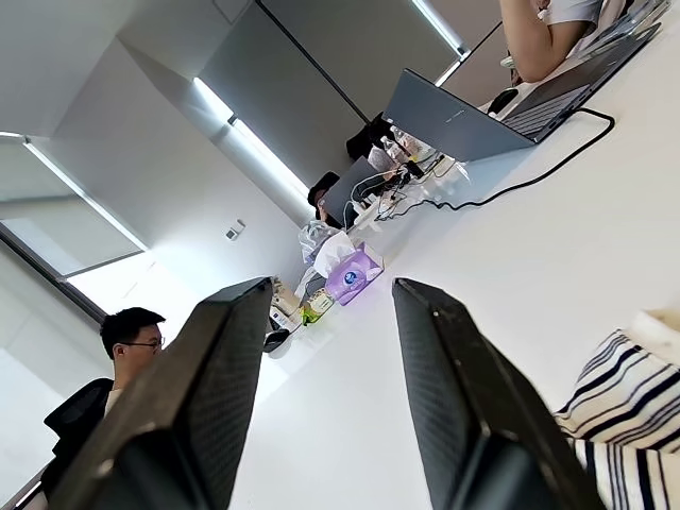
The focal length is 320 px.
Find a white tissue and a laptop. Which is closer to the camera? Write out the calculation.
White tissue: pixel (338, 247), depth ≈ 69.1 cm
Laptop: pixel (430, 114), depth ≈ 60.4 cm
Compare the depths: 60.4 < 69.1
Answer: laptop
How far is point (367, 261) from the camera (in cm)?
64.6
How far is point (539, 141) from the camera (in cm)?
52.1
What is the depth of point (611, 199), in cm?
28.7
